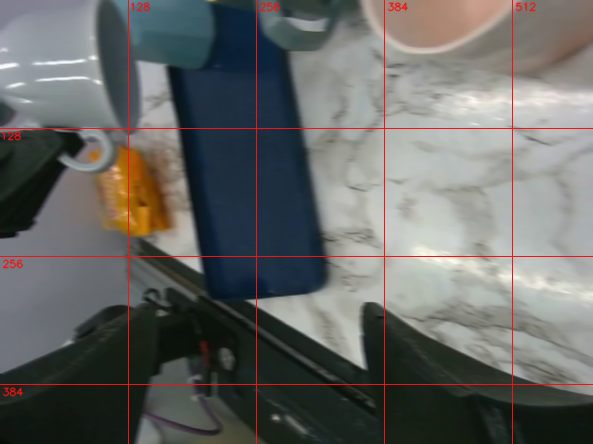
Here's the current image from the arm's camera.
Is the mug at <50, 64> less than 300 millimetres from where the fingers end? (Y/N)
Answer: Y.
